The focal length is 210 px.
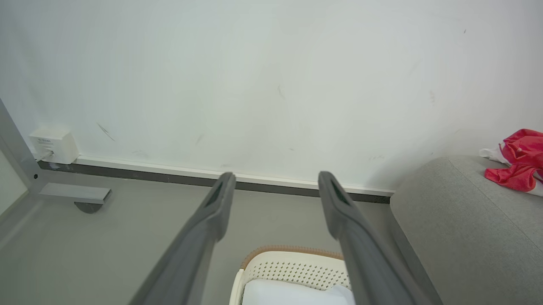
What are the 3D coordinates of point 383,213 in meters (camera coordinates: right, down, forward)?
(0.429, 0.199, 0.792)

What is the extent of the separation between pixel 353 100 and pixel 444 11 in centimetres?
27.0

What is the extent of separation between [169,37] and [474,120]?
0.897 meters

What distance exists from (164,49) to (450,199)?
0.761 metres

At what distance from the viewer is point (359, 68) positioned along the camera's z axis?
1.708 feet

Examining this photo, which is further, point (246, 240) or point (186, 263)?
point (246, 240)

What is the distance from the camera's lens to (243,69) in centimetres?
50.9

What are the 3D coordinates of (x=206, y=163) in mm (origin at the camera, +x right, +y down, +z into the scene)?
(-215, 7, 679)

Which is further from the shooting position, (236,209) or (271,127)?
(236,209)

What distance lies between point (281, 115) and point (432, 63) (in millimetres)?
410

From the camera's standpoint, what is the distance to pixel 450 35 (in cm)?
48.0

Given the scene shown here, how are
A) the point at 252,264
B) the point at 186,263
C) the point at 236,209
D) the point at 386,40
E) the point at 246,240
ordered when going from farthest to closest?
the point at 236,209 > the point at 246,240 > the point at 386,40 > the point at 252,264 > the point at 186,263

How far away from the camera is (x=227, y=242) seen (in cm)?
58.9

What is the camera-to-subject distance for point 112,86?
51.4 centimetres

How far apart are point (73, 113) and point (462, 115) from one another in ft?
3.712

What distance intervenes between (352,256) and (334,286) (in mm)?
523

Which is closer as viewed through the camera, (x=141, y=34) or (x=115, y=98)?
(x=141, y=34)

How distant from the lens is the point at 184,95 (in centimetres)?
53.9

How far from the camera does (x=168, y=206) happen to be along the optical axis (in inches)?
25.32

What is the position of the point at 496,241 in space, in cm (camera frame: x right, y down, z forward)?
(43.8, 15.7, 38.1)

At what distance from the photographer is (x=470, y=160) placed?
0.522 metres

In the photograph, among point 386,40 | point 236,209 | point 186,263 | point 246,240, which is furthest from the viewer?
point 236,209

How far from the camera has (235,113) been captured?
22.75 inches
